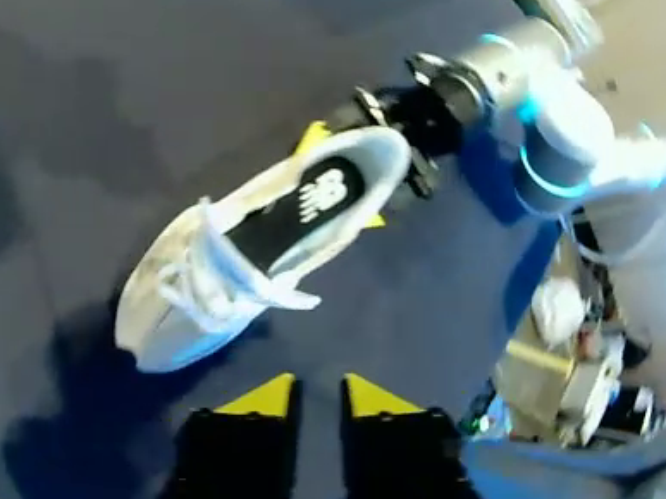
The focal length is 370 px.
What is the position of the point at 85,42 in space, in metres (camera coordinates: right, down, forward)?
(-0.267, -0.223, 0.277)

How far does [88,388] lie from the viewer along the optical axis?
0.258 meters

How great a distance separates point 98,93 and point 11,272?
19.6cm

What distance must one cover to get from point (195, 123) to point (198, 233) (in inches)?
5.90

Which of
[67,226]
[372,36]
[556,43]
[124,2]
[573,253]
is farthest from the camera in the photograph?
[573,253]

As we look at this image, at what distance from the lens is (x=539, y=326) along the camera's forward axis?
168.5 cm

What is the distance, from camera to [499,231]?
1.685 feet

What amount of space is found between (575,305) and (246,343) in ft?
6.165

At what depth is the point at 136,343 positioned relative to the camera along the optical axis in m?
0.234

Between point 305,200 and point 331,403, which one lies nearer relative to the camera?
point 305,200

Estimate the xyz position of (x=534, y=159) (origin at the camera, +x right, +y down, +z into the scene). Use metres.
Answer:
(0.246, -0.107, 0.385)

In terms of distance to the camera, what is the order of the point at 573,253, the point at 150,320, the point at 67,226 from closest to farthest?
the point at 150,320, the point at 67,226, the point at 573,253

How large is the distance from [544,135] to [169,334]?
0.414 m

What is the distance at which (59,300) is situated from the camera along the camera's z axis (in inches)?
10.09

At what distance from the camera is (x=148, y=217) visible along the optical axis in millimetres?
303

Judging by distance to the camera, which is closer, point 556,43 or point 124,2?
point 124,2

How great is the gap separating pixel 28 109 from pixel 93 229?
0.154 metres

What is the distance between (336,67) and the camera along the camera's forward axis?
414 millimetres

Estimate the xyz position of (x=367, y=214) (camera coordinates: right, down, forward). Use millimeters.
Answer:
(29, -29, 303)

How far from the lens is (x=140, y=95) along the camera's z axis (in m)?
0.306

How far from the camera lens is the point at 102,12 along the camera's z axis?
286mm

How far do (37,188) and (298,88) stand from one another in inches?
11.87
